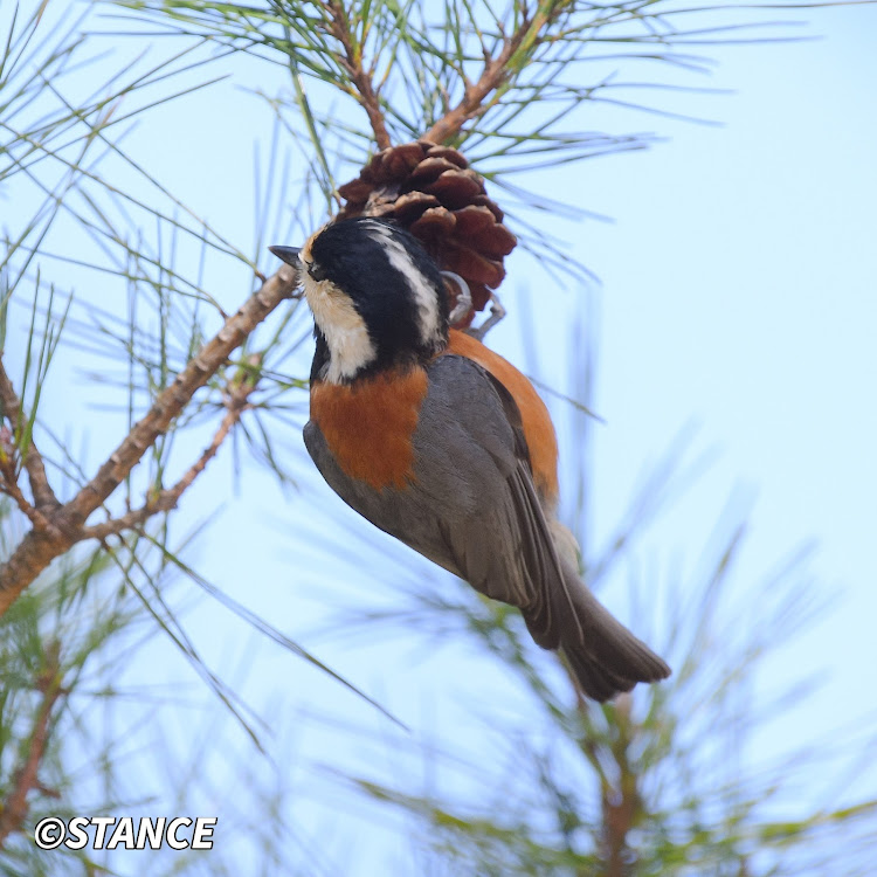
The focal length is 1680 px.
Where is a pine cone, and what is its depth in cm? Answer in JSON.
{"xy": [436, 213], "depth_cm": 36.8}
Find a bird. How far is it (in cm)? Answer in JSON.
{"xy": [448, 444], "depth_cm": 38.8}
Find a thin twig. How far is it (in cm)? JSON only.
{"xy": [186, 480], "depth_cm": 36.0}
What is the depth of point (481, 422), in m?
0.389
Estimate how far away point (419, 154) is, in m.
0.359
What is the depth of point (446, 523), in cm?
39.5
